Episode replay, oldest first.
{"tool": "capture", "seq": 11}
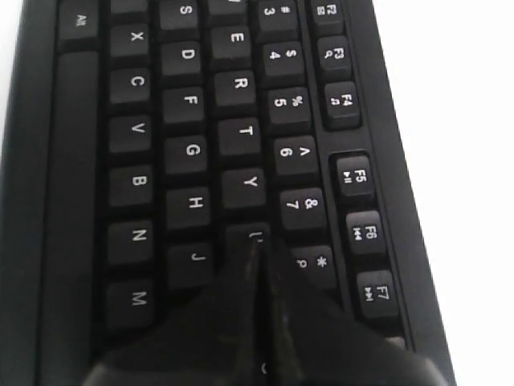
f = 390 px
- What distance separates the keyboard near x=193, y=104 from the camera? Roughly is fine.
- The keyboard near x=193, y=104 sits about 0.14 m away.
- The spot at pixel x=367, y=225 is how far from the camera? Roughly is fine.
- 0.13 m, roughly.
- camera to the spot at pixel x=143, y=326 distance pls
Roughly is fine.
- Somewhere near 0.12 m.
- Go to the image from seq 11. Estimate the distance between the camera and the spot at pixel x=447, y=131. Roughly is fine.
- 0.16 m, roughly.
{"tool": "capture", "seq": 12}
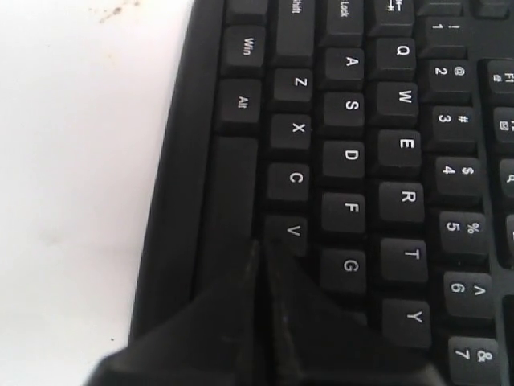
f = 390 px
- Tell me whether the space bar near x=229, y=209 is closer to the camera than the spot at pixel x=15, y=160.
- Yes.
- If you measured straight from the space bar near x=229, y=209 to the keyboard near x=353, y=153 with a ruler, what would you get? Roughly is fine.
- approx 0.05 m
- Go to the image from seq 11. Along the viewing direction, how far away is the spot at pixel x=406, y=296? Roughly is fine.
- The camera is 0.12 m from the spot at pixel x=406, y=296.
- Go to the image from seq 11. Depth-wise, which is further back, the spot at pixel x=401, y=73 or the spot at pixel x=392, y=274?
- My answer is the spot at pixel x=401, y=73.
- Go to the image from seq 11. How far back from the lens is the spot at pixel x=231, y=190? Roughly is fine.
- The spot at pixel x=231, y=190 sits about 0.13 m away.
